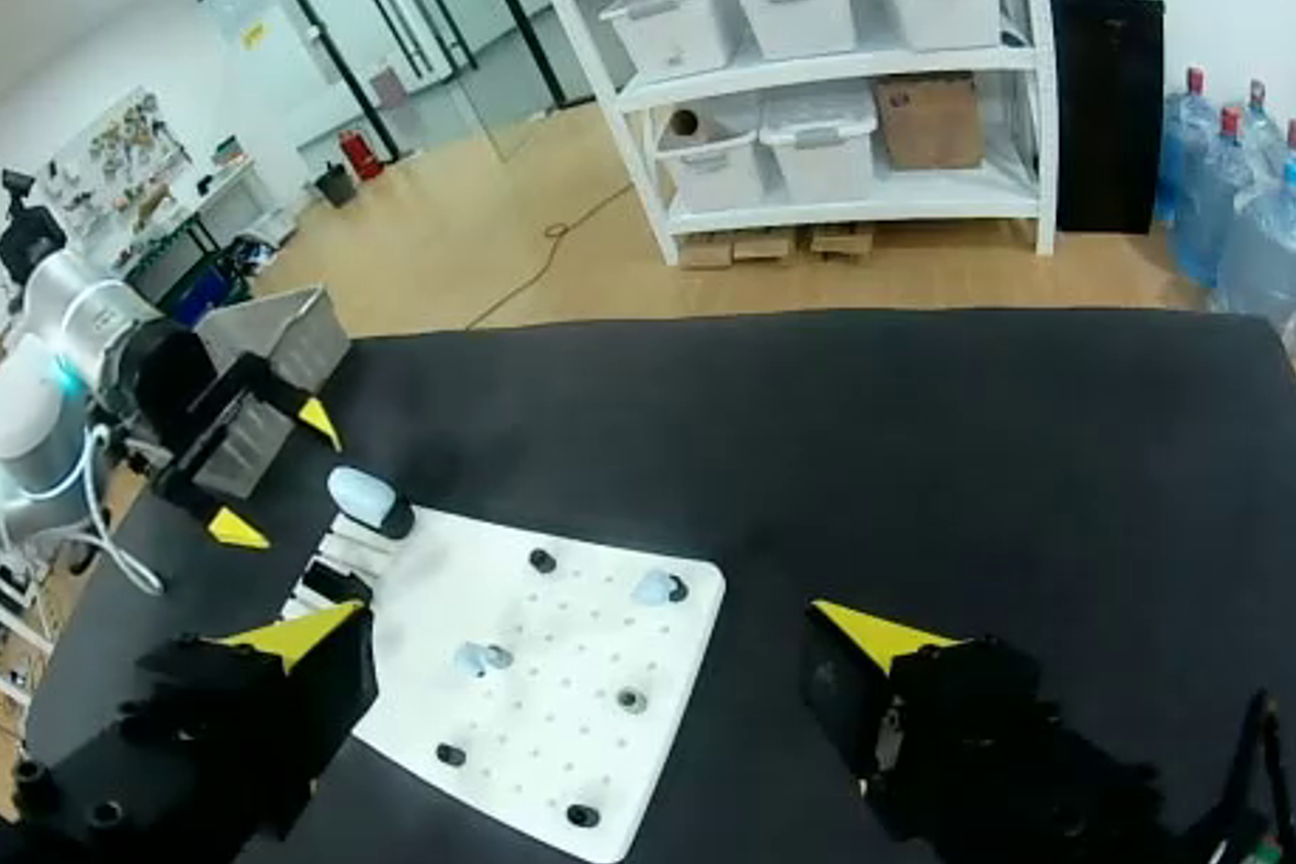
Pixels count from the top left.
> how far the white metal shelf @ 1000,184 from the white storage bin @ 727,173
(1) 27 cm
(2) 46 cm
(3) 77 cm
(3) 77 cm
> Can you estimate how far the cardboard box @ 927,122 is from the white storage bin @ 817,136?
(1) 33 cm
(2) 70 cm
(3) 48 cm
(1) 33 cm
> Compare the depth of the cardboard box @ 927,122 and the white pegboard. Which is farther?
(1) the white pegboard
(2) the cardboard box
(2) the cardboard box
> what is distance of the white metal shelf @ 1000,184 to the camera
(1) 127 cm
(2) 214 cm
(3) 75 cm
(1) 127 cm
